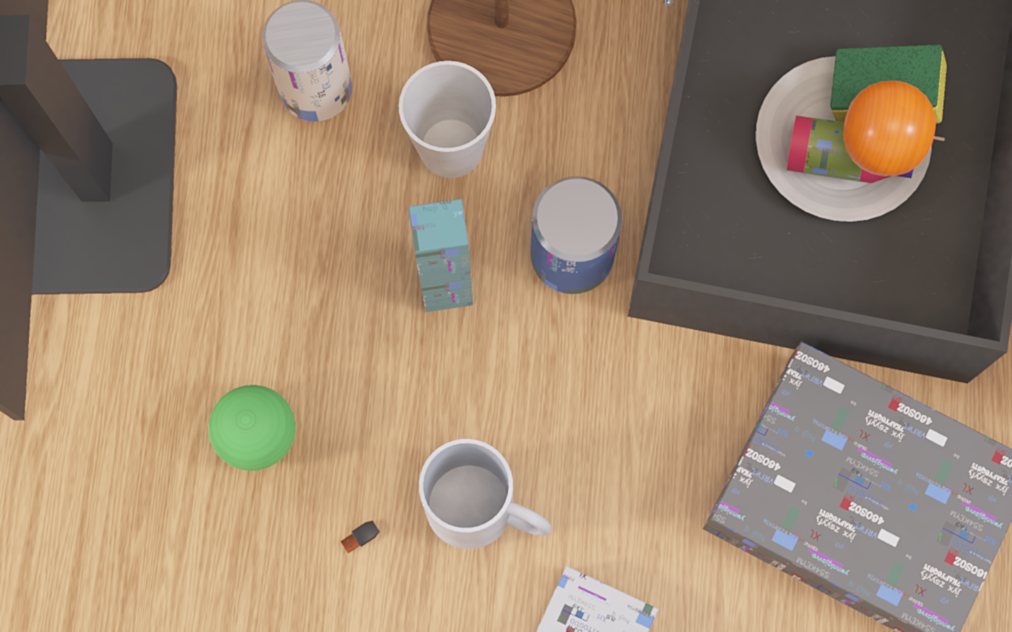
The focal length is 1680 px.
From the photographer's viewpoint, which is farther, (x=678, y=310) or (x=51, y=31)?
(x=51, y=31)

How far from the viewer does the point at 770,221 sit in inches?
58.65

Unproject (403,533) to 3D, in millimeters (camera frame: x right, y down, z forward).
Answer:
(-87, 185, 1423)

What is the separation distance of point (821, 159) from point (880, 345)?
0.568 feet

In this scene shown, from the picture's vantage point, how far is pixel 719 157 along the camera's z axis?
1505mm

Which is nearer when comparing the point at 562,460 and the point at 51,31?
the point at 562,460

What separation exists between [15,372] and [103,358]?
0.598ft

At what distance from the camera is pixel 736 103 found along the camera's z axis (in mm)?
1518

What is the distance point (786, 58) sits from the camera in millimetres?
1529

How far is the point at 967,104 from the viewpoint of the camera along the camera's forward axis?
151.8 centimetres

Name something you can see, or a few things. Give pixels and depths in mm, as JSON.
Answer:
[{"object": "cup", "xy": [448, 116], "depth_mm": 1507}, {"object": "ball", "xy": [251, 427], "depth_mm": 1373}]

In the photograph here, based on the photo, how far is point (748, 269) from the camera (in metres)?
1.48

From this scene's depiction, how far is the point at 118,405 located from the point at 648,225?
19.01 inches

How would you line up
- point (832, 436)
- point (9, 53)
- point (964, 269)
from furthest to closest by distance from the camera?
point (964, 269) → point (832, 436) → point (9, 53)

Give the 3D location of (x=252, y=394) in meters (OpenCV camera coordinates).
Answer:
(-0.209, 0.065, 1.388)

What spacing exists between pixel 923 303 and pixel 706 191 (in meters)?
0.21

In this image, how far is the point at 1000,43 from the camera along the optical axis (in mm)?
1533

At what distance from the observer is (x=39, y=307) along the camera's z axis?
1.47 meters
